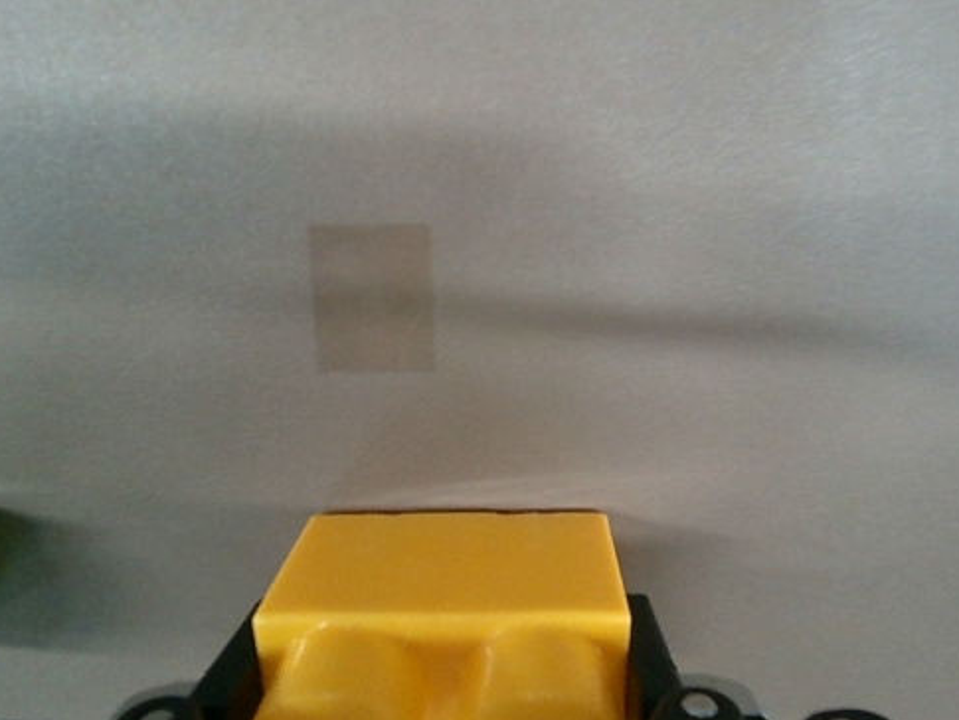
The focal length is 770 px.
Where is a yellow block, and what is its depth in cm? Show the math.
Pixel: (428, 637)
Edge pixels: (260, 658), (623, 658)
Size in the image = 623 - 260 = 363 px
Actual size ≈ 6.1 cm
Distance = focal length × actual size / size in the image = 770 × 6.1 / 363 = 12.9 cm
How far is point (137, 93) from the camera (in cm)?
14.7
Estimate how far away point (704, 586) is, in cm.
16.8
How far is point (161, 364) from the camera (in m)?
0.158
